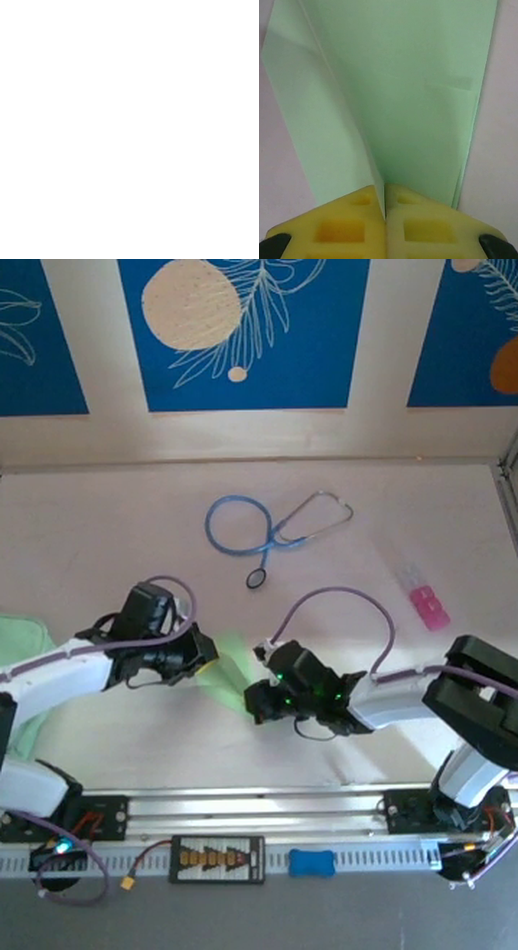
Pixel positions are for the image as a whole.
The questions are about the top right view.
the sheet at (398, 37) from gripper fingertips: 0.05m
